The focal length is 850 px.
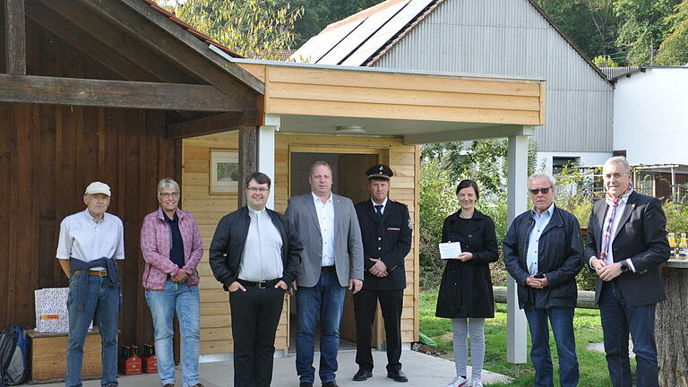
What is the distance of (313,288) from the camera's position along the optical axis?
6285 millimetres

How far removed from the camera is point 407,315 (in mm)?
8547

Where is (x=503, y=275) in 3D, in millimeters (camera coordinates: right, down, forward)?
(2562, 1313, 13562)

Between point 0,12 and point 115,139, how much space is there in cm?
139

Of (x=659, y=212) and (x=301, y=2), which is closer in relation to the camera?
(x=659, y=212)

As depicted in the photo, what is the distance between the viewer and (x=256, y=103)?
20.3 ft

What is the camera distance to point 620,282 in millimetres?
5434

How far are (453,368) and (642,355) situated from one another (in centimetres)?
224

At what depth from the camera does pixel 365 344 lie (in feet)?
22.4

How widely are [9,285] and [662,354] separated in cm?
505

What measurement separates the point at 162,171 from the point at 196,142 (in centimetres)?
44

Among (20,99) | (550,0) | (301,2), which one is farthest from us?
(550,0)

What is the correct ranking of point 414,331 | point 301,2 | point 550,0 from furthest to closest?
point 550,0 → point 301,2 → point 414,331

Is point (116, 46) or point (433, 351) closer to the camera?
point (116, 46)

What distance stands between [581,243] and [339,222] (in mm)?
1752

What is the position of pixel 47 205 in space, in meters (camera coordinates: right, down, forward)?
(-2.44, 0.10, 6.98)

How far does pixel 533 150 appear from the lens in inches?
871

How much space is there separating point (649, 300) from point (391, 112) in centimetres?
238

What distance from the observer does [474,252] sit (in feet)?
20.9

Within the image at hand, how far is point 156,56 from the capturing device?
6.42 metres

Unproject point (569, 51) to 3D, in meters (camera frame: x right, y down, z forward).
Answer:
(7.56, -4.76, 28.41)

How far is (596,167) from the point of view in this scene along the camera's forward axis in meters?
19.6
